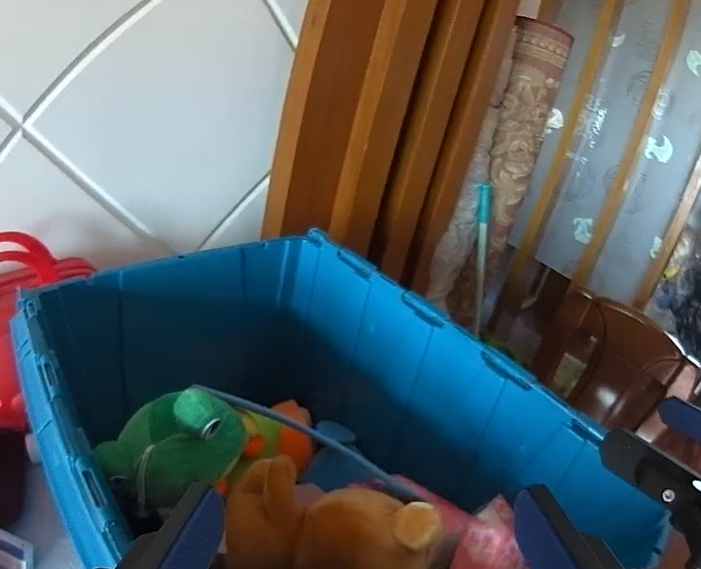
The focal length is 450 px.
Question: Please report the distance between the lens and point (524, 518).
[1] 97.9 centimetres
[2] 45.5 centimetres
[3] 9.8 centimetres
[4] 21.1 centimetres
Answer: [3] 9.8 centimetres

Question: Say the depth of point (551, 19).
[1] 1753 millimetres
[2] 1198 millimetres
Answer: [2] 1198 millimetres

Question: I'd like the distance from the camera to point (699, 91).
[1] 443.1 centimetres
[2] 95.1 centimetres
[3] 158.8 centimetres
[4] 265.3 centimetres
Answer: [2] 95.1 centimetres

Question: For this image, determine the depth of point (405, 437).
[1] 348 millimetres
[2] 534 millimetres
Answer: [2] 534 millimetres

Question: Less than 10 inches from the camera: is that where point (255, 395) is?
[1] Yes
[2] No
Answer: [2] No

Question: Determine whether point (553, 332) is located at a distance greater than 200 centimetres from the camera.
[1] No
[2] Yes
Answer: [1] No

